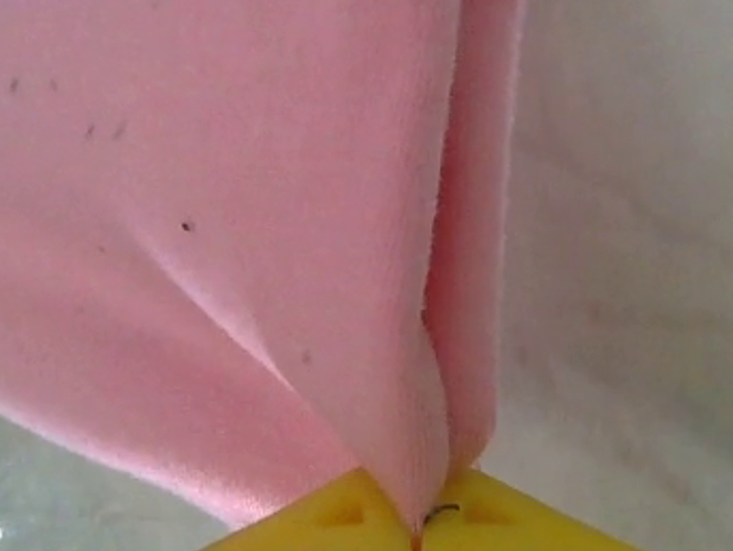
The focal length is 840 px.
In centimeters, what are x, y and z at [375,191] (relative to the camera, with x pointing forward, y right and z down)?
(10.7, 0.1, -1.1)

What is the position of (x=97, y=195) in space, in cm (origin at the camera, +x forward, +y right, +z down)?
(15.2, -4.8, -1.5)

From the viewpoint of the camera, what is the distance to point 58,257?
0.541 ft

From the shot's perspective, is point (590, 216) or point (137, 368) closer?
point (590, 216)

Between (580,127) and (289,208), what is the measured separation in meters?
0.044

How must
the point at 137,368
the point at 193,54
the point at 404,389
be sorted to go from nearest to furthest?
1. the point at 404,389
2. the point at 193,54
3. the point at 137,368

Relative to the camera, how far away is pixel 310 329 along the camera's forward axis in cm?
12.0

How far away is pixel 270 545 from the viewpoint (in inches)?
3.00

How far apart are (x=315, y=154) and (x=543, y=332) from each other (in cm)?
3.9

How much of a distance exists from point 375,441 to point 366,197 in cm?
3.1

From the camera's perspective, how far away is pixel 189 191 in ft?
0.448

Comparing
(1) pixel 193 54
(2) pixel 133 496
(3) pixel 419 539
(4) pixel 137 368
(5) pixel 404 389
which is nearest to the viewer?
(3) pixel 419 539

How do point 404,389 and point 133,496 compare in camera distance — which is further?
point 133,496

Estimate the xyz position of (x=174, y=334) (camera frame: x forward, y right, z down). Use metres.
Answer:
(0.150, -0.034, 0.010)

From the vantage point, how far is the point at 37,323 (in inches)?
6.88

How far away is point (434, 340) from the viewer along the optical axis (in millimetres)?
105

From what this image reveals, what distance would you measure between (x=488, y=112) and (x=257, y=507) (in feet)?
0.254

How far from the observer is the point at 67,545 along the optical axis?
236 millimetres

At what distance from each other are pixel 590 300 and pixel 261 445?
62 millimetres

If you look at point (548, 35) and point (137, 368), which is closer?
point (548, 35)

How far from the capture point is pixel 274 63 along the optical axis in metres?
0.117

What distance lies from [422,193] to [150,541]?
136 mm

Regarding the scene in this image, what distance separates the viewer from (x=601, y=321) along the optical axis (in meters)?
0.104
